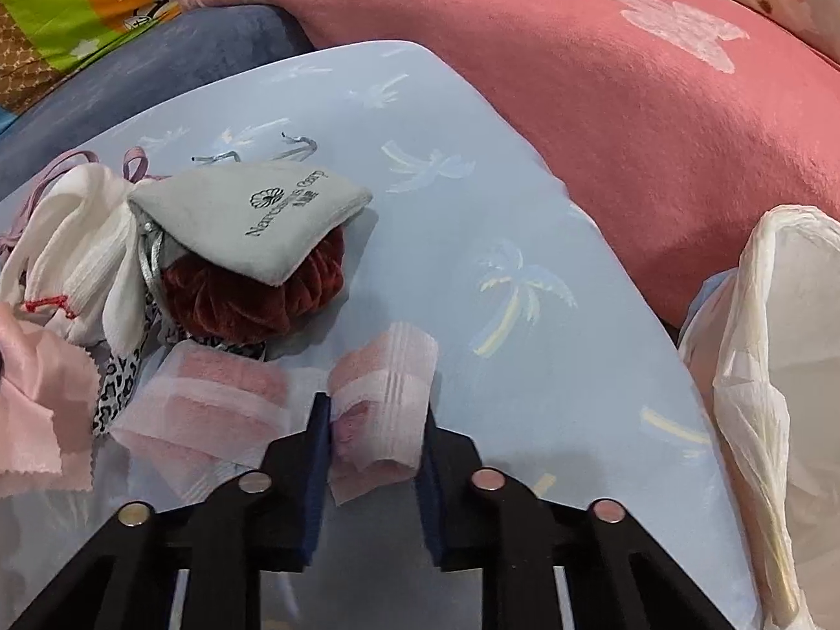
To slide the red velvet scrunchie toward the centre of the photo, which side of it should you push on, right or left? Left.
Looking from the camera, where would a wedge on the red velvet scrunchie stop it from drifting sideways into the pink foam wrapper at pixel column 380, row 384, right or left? Right.
